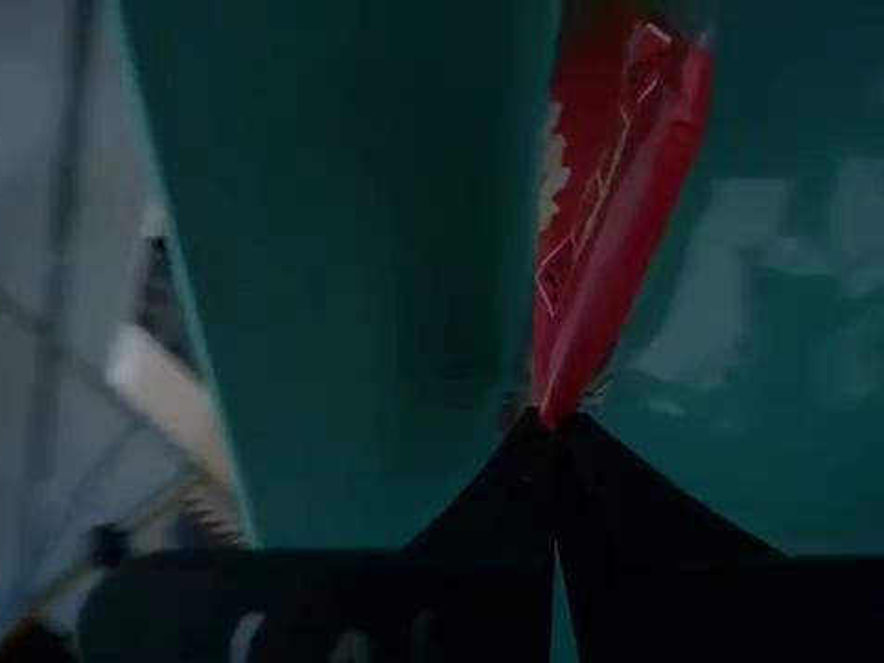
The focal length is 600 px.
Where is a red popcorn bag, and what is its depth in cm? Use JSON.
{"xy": [632, 80], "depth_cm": 9.1}
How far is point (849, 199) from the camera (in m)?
0.15
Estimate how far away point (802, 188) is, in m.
0.16
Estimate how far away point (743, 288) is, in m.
0.18
